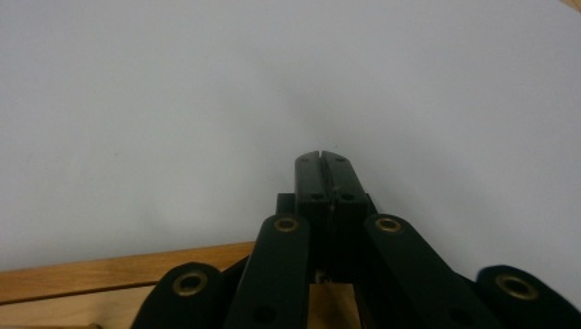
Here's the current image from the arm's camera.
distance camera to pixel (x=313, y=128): 0.141 meters
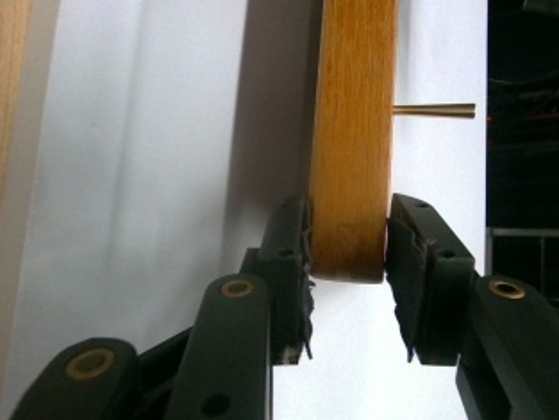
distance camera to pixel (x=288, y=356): 0.079 meters
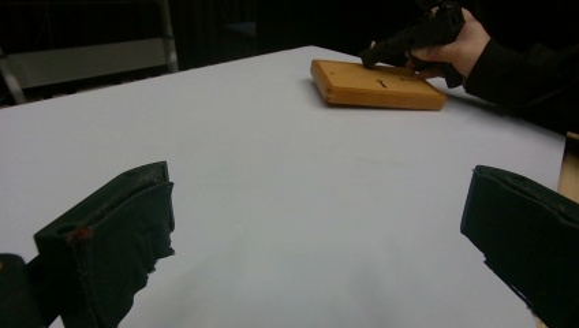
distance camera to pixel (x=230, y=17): 2.315 meters
